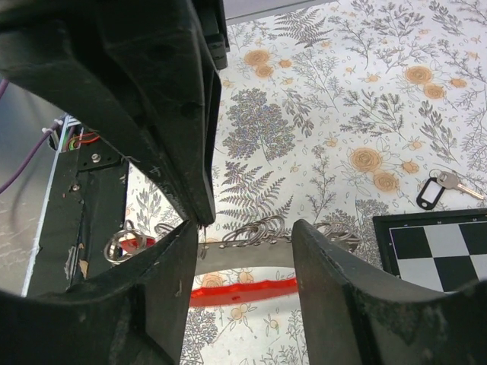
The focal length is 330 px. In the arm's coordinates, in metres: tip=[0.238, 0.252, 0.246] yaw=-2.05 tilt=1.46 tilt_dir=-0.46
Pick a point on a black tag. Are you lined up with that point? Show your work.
Black tag: pixel (431, 190)
Spot straight below the gripper: (282, 326)
Gap right in the picture ≈ 0.190 m
Gap up in the picture ≈ 0.147 m
Picture right, in the arm's axes = (cos(yaw), sin(yaw)) = (cos(-2.05), sin(-2.05)) = (-0.461, -0.887)
Picture up, in the arm's axes = (-sin(yaw), cos(yaw)) = (0.887, -0.461)
Move = gap right * picture right + gap up * picture up = 0.190 * (-0.461, -0.887) + 0.147 * (0.887, -0.461) = (0.043, -0.236) m
Goal = tip + move = (0.238, 0.252) + (0.043, -0.236) = (0.281, 0.016) m
Length of the move = sqrt(0.043^2 + (-0.236)^2) = 0.240 m
Lined up (within 0.02 m)? 0.240 >= 0.02, so no
